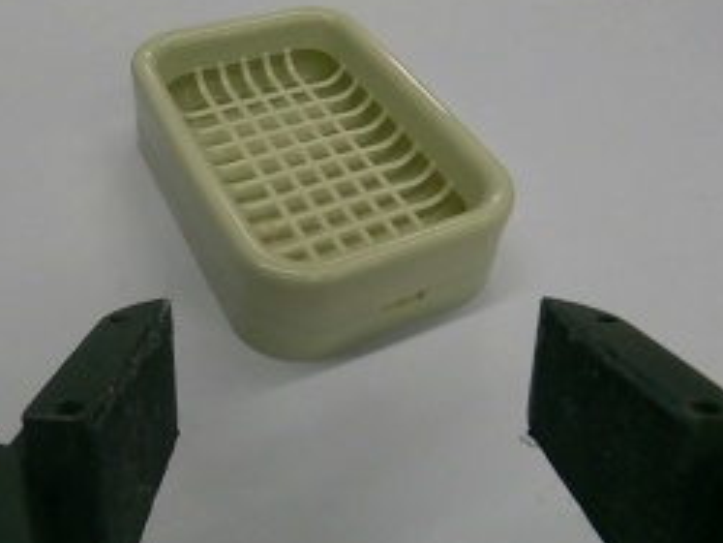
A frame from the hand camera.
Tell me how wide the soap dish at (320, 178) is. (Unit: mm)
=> About 89 millimetres.
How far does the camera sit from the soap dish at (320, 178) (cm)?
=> About 19.7 centimetres.
